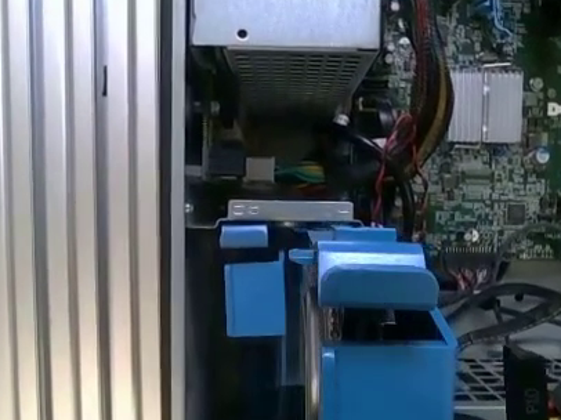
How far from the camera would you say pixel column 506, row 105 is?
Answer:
Roughly 319 mm from the viewpoint.
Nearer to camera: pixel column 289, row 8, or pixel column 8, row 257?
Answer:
Should be pixel column 289, row 8.
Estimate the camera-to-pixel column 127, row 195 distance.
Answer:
It's 347 mm away.
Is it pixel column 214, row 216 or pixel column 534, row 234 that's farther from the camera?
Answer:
The farther one is pixel column 534, row 234.
